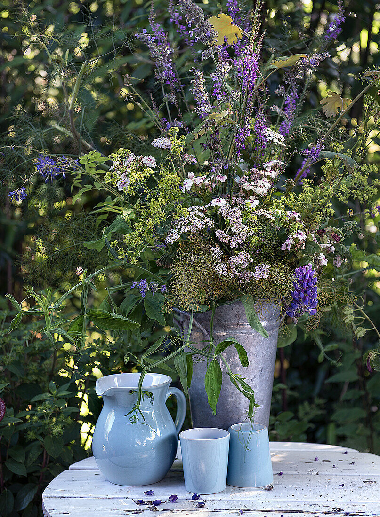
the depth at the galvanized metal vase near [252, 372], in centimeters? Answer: I'd estimate 122 centimeters.
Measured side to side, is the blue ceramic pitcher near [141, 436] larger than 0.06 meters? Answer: Yep
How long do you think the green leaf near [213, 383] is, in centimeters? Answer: Approximately 8 centimeters.
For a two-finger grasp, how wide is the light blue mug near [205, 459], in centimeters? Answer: 7 centimeters
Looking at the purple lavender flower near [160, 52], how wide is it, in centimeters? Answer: 4 centimeters, roughly.
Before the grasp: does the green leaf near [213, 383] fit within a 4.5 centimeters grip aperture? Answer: Yep
